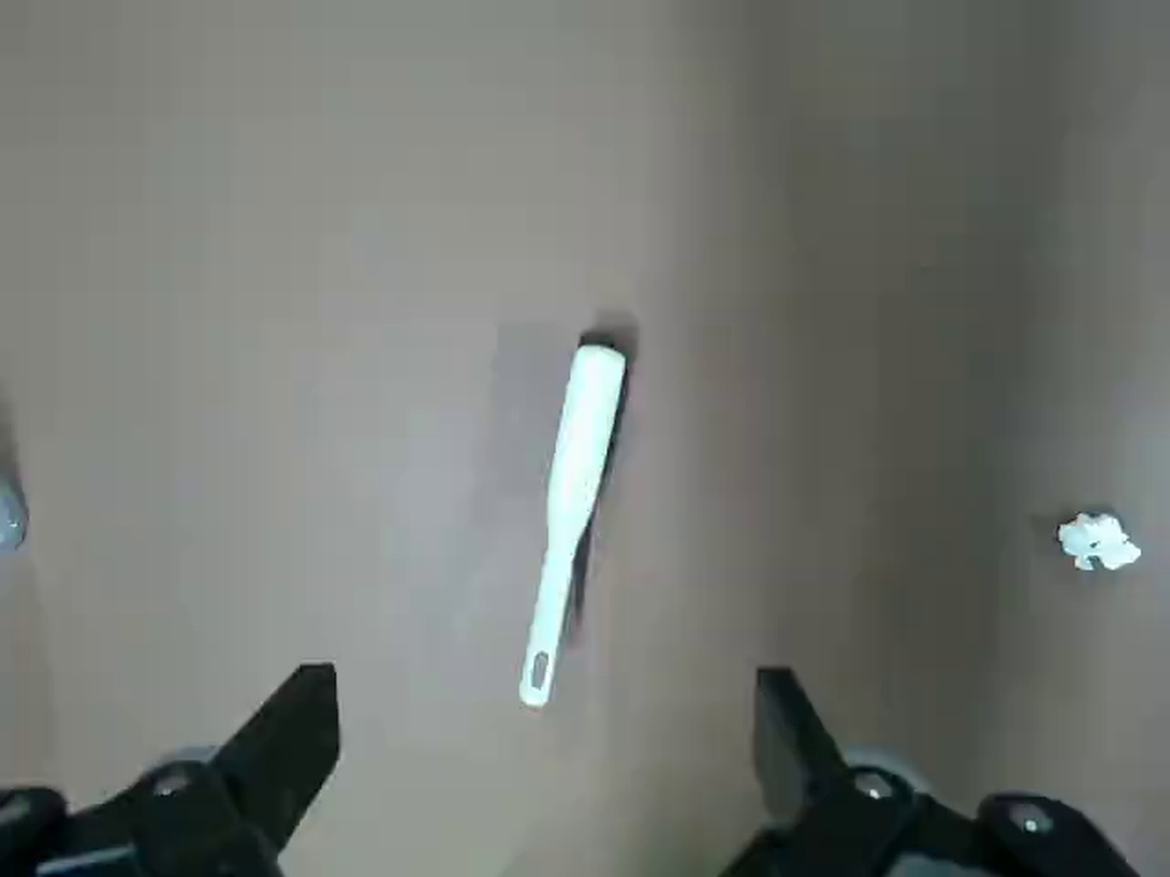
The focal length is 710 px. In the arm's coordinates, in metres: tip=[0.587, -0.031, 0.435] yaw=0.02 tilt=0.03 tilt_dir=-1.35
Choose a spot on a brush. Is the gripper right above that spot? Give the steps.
Brush: at (571, 494)
Spot straight below the gripper: (582, 433)
Error right in the image ≈ -0.010 m
Error up in the image ≈ -0.049 m
Image right, in the arm's axes = (cos(yaw), sin(yaw)) = (cos(0.02), sin(0.02)) = (1.000, 0.020)
Image up, in the arm's axes = (-sin(yaw), cos(yaw)) = (-0.020, 1.000)
Move = error right × image right + error up × image up = -0.010 × (1.000, 0.020) + (-0.049) × (-0.020, 1.000) = (-0.009, -0.049) m
Target = tip + move = (0.587, -0.031) + (-0.009, -0.049) = (0.578, -0.080) m
Distance to move = √((-0.009)² + (-0.049)²) = 0.050 m
Lined up (within 0.02 m)? 0.050 ≥ 0.02, so no
